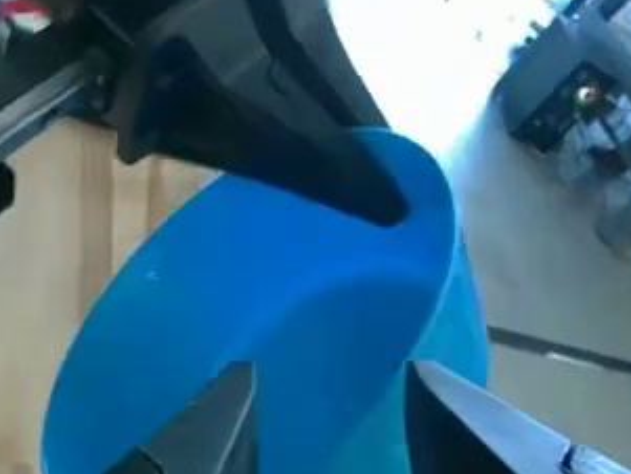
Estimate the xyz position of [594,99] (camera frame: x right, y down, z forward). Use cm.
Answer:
(139.6, -68.5, 354.3)

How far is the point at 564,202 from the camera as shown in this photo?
333.5 centimetres

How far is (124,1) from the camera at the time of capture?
163mm

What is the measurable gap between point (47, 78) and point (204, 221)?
0.067m

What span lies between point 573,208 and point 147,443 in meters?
3.497

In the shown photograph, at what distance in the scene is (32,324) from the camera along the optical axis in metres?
0.410

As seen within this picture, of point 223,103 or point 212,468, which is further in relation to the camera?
point 223,103

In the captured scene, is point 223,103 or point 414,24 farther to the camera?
point 414,24

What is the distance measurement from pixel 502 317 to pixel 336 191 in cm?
228.9

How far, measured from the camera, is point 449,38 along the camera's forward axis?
4036 millimetres

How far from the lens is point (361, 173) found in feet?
0.589

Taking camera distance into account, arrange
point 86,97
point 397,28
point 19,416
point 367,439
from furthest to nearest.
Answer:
1. point 397,28
2. point 19,416
3. point 86,97
4. point 367,439

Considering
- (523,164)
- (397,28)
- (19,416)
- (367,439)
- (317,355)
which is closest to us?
(367,439)

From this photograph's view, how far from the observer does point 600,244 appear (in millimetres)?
3216

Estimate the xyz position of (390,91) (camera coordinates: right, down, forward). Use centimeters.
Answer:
(33.5, -65.2, 314.7)

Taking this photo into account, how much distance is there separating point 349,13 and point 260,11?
3.456m

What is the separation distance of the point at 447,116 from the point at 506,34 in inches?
56.31

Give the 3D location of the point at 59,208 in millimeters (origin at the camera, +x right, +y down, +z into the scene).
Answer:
(-185, -20, 486)

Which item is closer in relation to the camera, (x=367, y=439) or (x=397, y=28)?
(x=367, y=439)

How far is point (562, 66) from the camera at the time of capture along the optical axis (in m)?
3.451

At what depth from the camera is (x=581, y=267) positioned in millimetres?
2958

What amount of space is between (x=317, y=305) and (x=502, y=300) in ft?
7.662

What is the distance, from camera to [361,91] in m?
0.187
